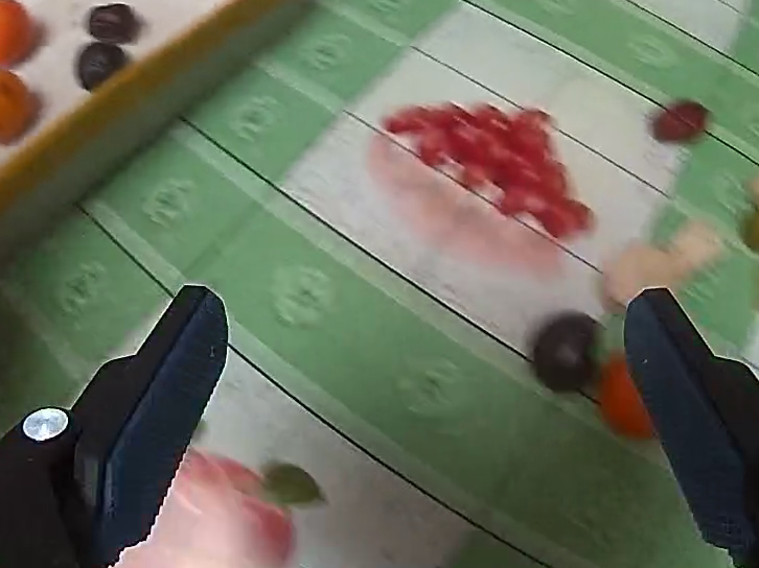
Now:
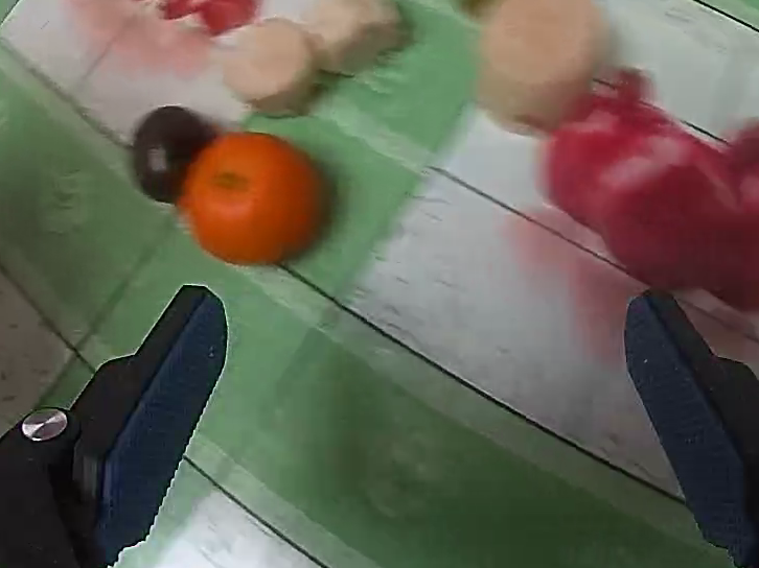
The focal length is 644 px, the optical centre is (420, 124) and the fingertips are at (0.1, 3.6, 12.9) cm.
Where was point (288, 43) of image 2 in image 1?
[657, 264]
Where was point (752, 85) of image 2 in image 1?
out of view
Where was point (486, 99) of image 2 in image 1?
out of view
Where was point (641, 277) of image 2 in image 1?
out of view
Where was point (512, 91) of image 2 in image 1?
out of view
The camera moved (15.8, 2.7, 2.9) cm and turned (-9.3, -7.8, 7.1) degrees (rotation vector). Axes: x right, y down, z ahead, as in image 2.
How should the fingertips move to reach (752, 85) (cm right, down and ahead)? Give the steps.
Match in image 1: out of view, so can't triangulate
Depth ~ 17.9 cm
Right of the camera ~ 10.2 cm
Down from the camera ~ -1.2 cm
From the fingertips = (right, down, depth) - fingertips = (10.2, -1.2, 17.9) - (0.1, 3.6, 12.9) = (10.1, -4.8, 5.0) cm
Is that point where the fingertips would close? no
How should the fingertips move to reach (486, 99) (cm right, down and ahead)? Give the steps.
Match in image 1: out of view, so can't triangulate
Depth ~ 17.8 cm
Right of the camera = (x - centre x) * depth / focal length = (486 - 420) * 17.8 / 644 = 1.8 cm
Down from the camera = (y - centre y) * depth / focal length = (99 - 124) * 17.8 / 644 = -0.7 cm
From the fingertips = (right, down, depth) - fingertips = (1.8, -0.7, 17.8) - (0.1, 3.6, 12.9) = (1.7, -4.3, 4.9) cm
Is that point where the fingertips would close? no
